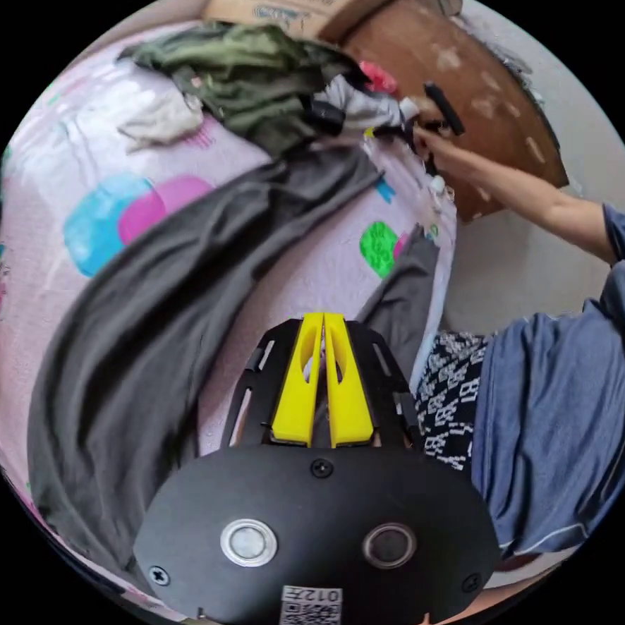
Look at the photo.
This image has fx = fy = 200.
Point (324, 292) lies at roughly 0.325 m from the camera.
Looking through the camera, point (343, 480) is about 0.042 m away.
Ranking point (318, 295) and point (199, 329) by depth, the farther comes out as point (318, 295).
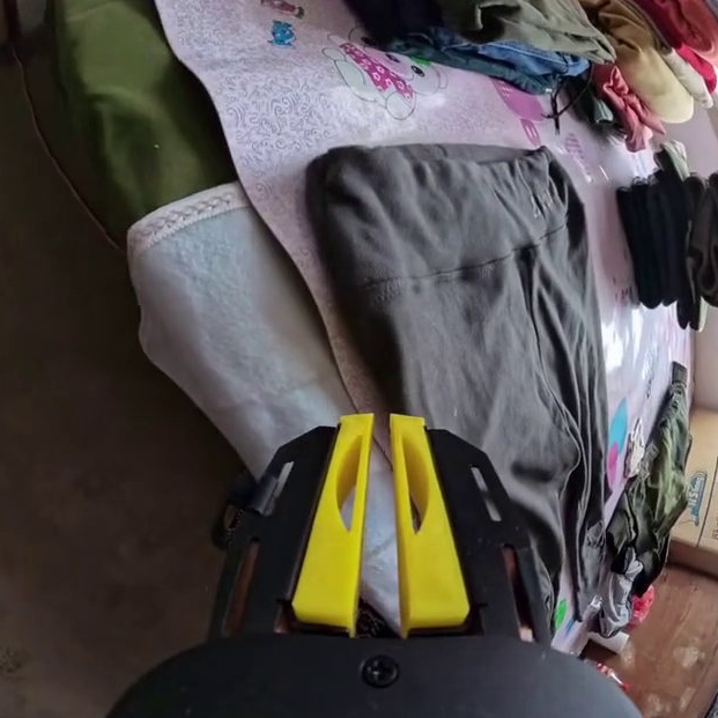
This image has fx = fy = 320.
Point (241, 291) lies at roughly 0.202 m from the camera.
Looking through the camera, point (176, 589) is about 0.865 m away.
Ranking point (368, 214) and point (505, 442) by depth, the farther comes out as point (505, 442).
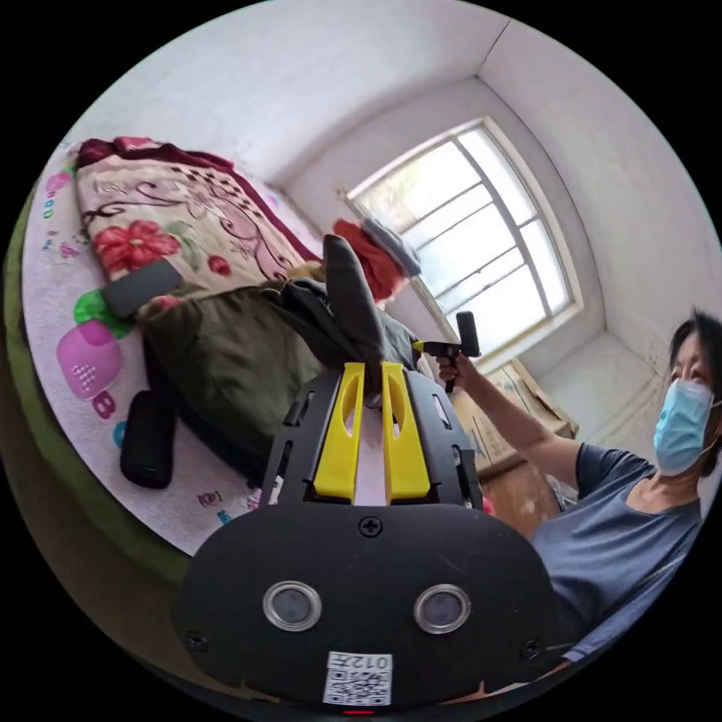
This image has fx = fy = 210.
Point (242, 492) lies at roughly 0.285 m from the camera.
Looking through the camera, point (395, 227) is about 2.025 m away.
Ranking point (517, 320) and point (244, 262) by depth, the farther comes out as point (517, 320).
